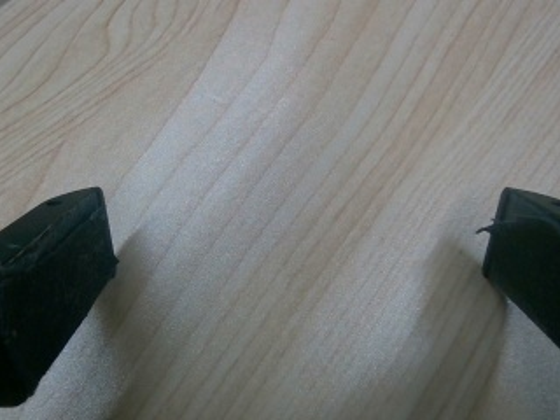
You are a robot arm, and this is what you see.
Estimate the distance from the camera to pixel (x=298, y=105).
0.114 m
If I'm looking through this camera, how far away is pixel (x=149, y=294)?
0.092 m
Estimate depth: pixel (x=457, y=172).
0.107 m
Farther one, pixel (x=366, y=35) or pixel (x=158, y=298)?
pixel (x=366, y=35)
